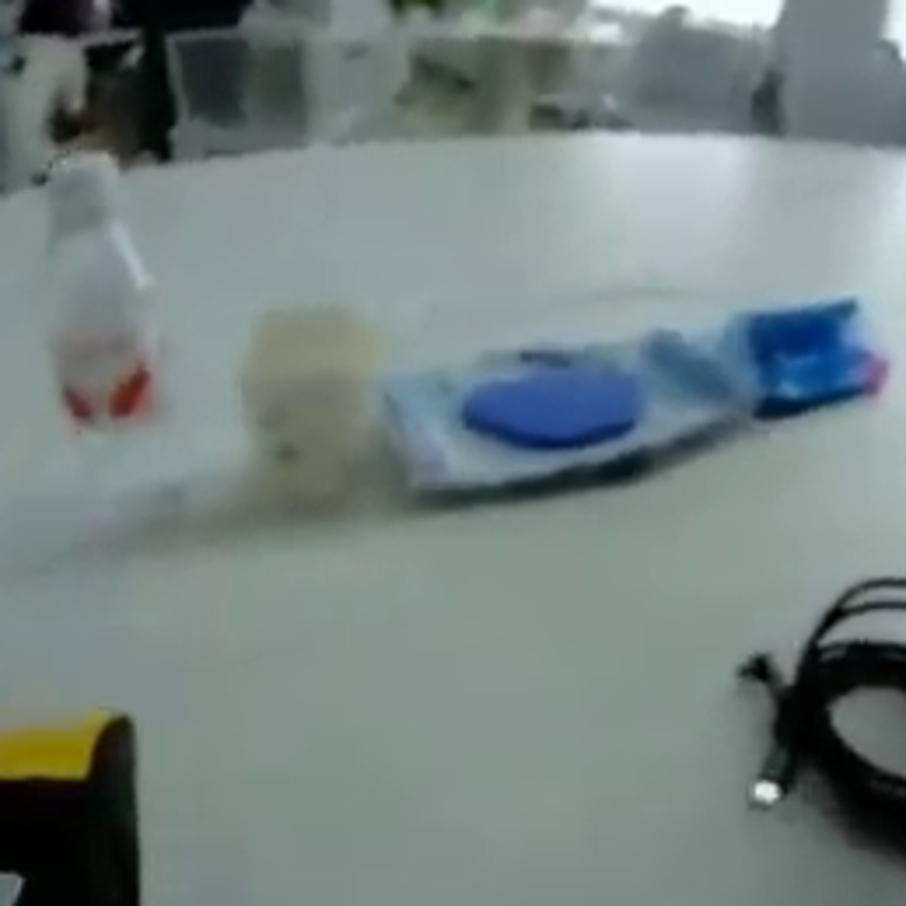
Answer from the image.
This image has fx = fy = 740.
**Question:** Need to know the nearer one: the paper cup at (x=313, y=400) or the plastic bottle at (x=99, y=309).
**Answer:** plastic bottle

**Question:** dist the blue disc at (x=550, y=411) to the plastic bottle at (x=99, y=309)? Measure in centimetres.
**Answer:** 24.5

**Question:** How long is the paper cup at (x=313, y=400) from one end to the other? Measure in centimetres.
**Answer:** 9.6

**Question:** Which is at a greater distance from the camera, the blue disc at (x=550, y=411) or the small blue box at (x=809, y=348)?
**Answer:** small blue box

